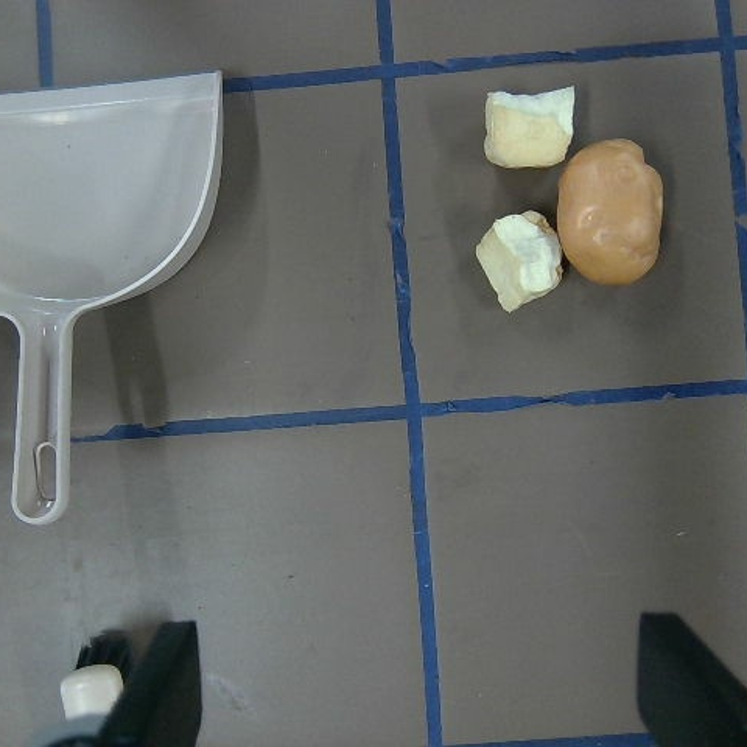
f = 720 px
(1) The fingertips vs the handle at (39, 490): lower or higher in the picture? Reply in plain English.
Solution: In the picture, the fingertips appear lower than the handle at (39, 490).
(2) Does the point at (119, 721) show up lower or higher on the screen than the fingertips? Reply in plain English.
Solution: In the frame, the point at (119, 721) appears lower than the fingertips.
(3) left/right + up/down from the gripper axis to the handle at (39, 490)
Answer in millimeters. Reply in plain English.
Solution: Shift 204 millimeters left and 37 millimeters down.
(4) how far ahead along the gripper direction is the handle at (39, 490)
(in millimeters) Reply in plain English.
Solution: Close to 267 millimeters.
